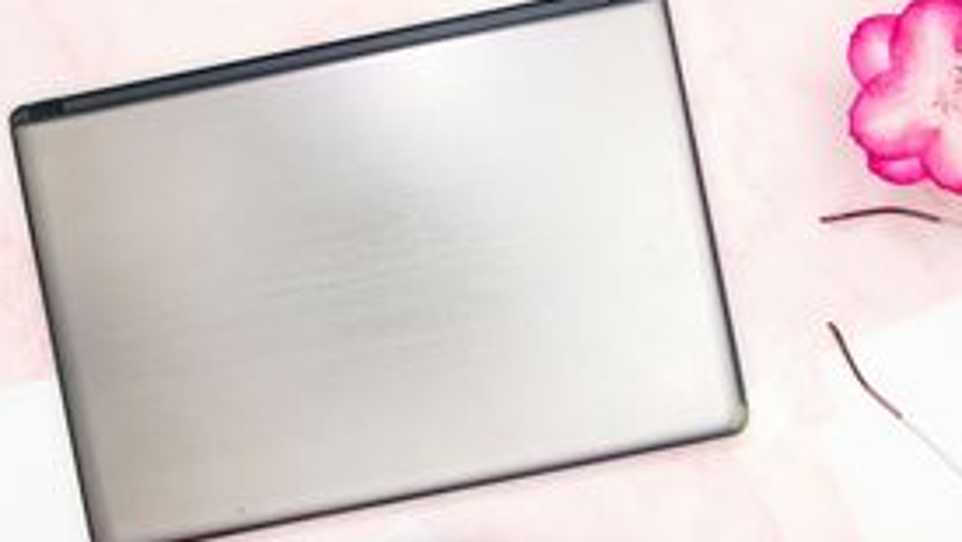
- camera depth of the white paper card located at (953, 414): 130 cm
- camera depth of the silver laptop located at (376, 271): 126 cm
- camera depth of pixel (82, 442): 126 cm
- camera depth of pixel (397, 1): 131 cm
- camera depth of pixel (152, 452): 126 cm
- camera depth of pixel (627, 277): 126 cm
